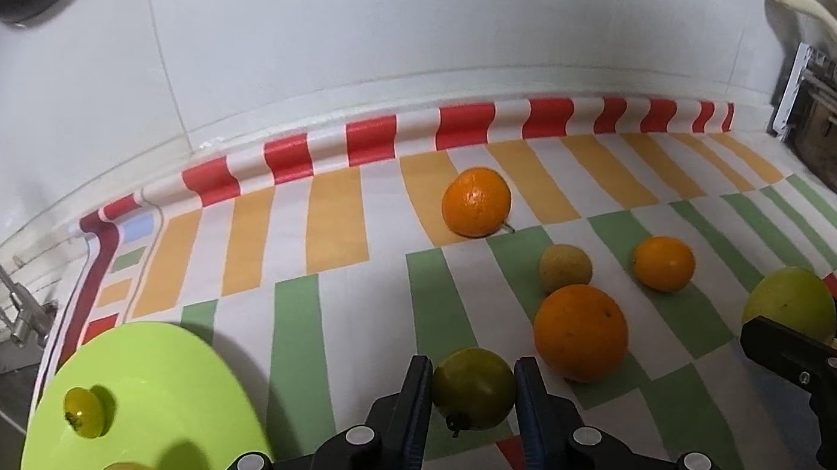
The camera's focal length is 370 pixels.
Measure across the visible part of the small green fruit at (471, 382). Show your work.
Actual size ≈ 2.8 cm
Edges: (462, 348), (484, 430)
Size in pixels = √((484 − 462)² + (430 − 348)²) = 85 px
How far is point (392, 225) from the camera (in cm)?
22.4
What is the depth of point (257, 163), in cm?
23.5
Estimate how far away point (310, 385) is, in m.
0.15
